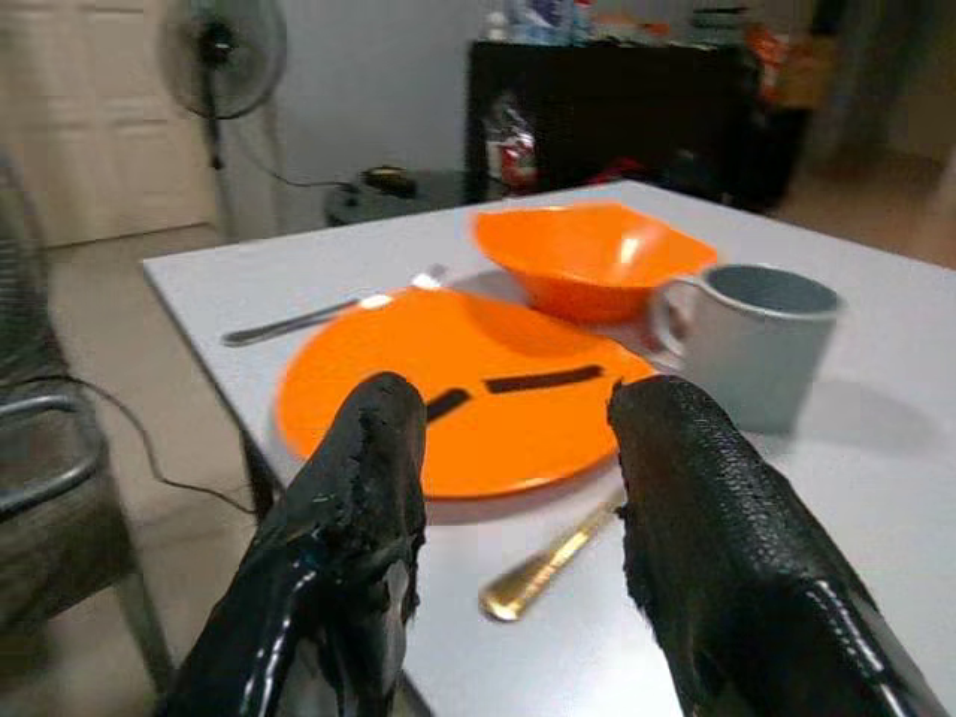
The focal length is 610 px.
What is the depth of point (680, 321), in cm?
40.9
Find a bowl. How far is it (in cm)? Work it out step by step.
Location: (589, 262)
Edges: (496, 262), (711, 262)
Span in the image = 711 - 496 = 215 px
Actual span ≈ 16.9 cm
Depth = focal length · actual span / span in the image = 610 · 16.9 / 215 = 47.9 cm
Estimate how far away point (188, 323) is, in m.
0.473
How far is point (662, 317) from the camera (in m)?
0.424
